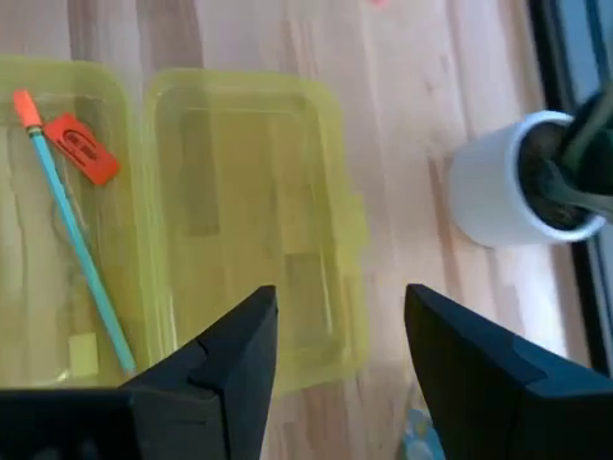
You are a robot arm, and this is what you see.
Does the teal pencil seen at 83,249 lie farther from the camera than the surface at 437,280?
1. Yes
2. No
2
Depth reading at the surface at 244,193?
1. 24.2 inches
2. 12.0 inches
2
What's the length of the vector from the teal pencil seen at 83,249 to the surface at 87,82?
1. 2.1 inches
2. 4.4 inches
2
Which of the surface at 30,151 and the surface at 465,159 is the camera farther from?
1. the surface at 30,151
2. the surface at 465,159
2
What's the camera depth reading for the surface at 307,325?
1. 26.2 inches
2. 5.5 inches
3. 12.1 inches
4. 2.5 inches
3
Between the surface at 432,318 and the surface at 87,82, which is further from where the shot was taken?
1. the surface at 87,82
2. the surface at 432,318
1
